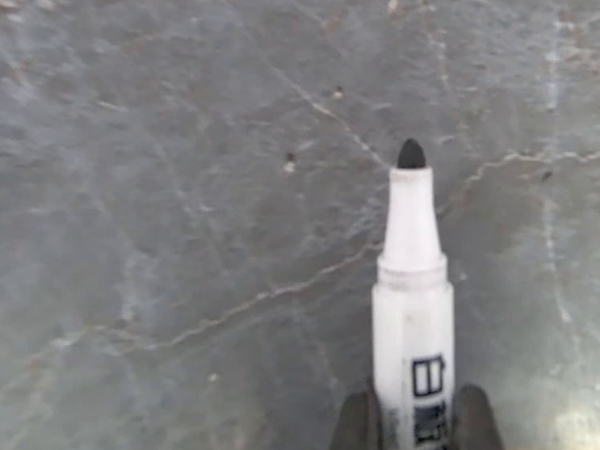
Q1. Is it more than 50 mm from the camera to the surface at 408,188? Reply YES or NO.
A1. YES

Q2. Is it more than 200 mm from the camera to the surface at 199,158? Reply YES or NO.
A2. NO

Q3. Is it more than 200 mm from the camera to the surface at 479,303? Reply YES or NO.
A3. NO

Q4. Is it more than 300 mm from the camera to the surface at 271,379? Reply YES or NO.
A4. NO

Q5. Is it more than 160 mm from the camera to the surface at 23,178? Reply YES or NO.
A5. NO

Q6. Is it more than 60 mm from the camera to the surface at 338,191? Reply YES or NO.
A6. YES

